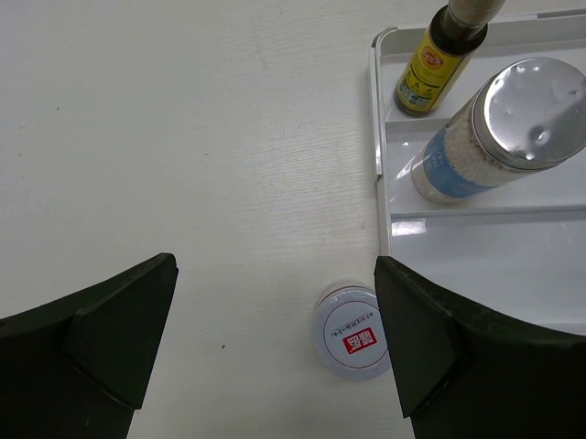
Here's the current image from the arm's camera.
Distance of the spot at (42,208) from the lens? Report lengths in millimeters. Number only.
382
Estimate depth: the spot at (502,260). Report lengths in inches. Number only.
12.7
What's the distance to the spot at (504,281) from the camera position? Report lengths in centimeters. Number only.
31.9
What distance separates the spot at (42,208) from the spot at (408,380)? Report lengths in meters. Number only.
0.410
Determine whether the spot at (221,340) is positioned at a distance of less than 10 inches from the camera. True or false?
false
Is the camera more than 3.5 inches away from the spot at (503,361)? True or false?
false
